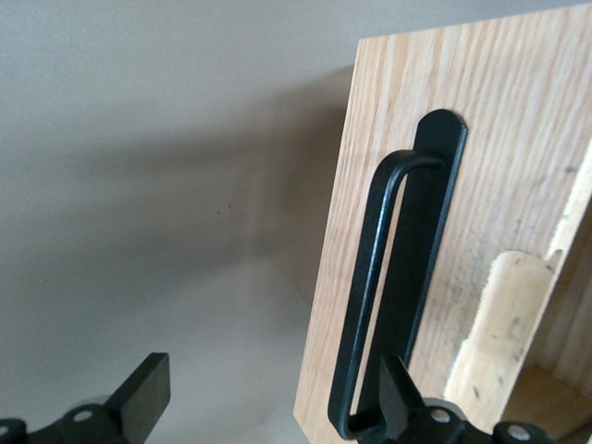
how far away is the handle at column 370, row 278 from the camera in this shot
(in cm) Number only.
19.3
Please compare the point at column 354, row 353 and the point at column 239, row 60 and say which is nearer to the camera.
point at column 354, row 353
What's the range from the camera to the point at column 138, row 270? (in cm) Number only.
37.2
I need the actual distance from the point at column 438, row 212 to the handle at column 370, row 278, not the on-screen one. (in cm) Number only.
5.0
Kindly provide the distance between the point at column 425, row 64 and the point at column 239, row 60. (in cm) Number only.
21.0
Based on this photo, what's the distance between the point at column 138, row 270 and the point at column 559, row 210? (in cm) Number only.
35.9
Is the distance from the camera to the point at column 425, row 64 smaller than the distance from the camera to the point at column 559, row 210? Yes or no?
no
